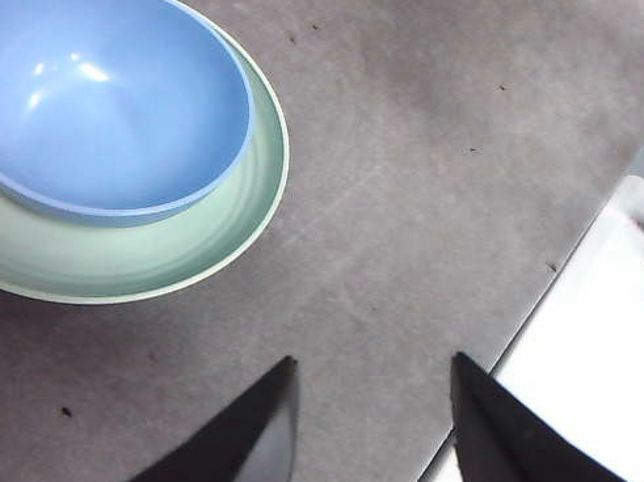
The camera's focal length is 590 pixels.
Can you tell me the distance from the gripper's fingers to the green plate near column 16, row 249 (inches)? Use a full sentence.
Right now, the green plate near column 16, row 249 is 7.8 in from the gripper tips.
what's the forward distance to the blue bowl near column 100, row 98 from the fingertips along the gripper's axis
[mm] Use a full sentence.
Along where the gripper points, the separation between its tips and the blue bowl near column 100, row 98 is 210 mm.
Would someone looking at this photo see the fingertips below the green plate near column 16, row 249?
Yes.
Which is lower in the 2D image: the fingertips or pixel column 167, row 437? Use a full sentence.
In the 2D image, pixel column 167, row 437 appears lower than the fingertips.
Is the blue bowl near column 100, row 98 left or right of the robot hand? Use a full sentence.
Relative to the gripper, the blue bowl near column 100, row 98 is on the left.
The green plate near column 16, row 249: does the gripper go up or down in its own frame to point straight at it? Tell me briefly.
Shift down.
